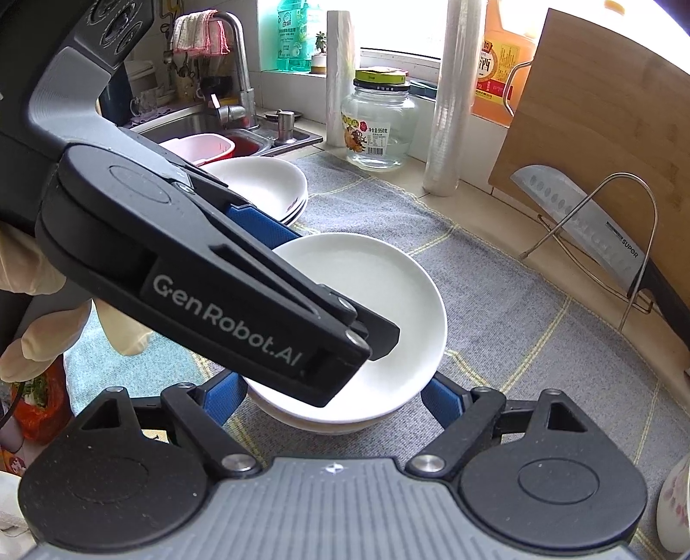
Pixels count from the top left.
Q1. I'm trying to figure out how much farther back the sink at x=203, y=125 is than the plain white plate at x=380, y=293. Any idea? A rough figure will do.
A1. ~26 inches

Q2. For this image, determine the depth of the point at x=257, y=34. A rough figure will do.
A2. ~23 inches

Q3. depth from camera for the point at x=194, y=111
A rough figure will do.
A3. ~33 inches

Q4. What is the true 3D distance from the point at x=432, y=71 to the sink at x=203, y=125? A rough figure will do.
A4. ~27 inches

